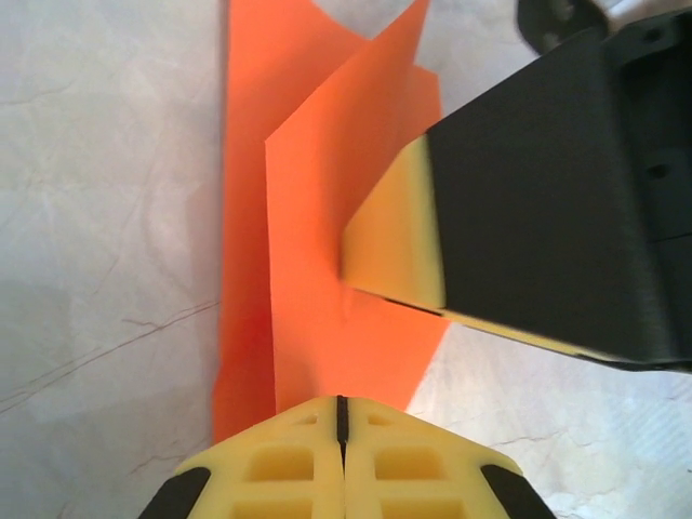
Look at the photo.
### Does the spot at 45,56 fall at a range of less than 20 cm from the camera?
yep

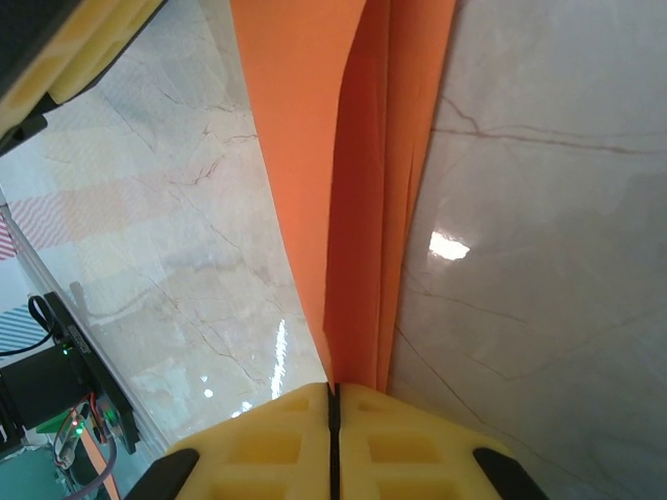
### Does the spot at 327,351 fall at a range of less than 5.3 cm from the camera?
nope

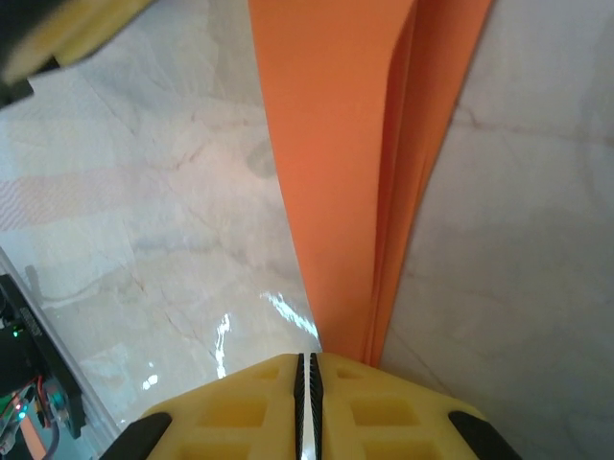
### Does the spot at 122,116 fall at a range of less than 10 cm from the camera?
nope

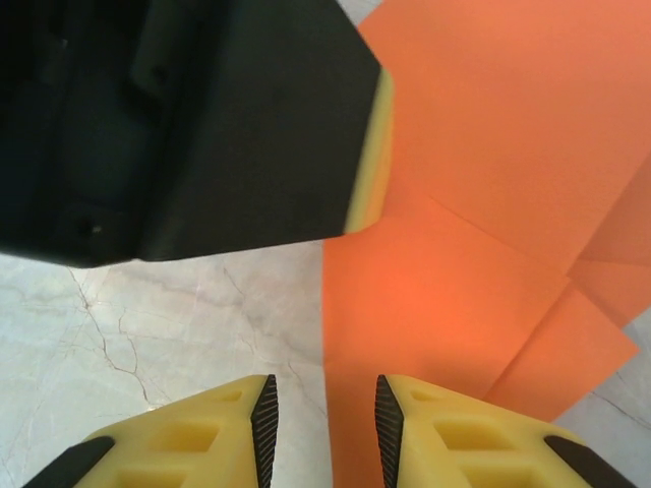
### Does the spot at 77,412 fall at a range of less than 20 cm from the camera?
yep

